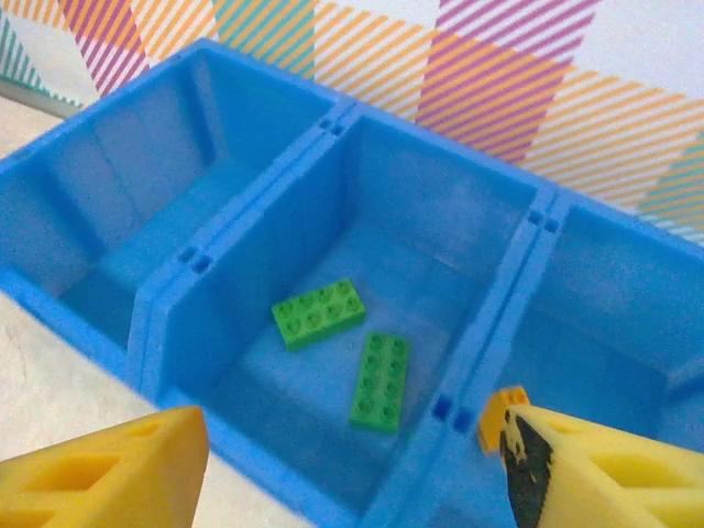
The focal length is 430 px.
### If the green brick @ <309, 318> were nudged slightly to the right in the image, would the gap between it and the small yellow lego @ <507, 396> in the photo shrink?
yes

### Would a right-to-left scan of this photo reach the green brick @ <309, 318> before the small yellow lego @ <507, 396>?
no

